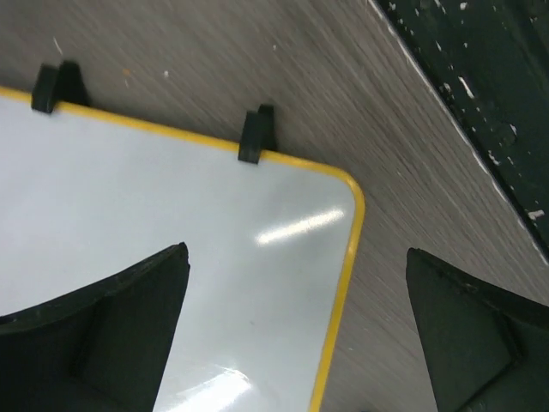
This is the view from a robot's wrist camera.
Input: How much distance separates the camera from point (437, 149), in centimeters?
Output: 23.1 cm
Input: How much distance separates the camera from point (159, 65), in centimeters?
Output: 24.8 cm
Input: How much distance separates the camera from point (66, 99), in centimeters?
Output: 26.3 cm
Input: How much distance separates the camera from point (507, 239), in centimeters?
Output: 26.0 cm
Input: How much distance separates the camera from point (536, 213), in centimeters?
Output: 23.8 cm
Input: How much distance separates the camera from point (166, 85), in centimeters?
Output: 25.5 cm
